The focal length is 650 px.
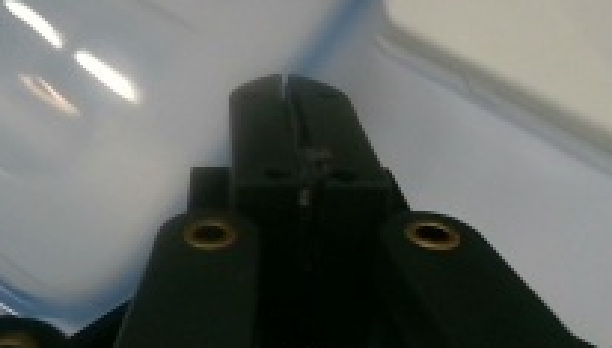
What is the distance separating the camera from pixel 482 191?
0.209 meters

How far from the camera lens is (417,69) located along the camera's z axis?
23.0 cm

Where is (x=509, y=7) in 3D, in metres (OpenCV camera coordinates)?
(0.071, -0.059, 0.235)

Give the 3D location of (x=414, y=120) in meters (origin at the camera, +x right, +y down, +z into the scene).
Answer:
(0.035, -0.018, 0.221)

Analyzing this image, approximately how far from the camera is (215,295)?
0.062m

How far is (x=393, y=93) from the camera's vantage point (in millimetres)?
225

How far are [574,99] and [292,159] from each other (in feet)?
0.527

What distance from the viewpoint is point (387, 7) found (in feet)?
0.749

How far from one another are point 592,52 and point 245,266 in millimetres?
197

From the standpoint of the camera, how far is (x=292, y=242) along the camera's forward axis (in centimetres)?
7.9

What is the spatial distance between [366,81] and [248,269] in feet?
0.551

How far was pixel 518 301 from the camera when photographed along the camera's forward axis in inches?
2.52

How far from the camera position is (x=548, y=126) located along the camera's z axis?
0.218 m

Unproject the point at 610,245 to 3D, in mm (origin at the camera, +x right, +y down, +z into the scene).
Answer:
(88, 20, 206)

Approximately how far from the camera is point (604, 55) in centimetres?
22.8
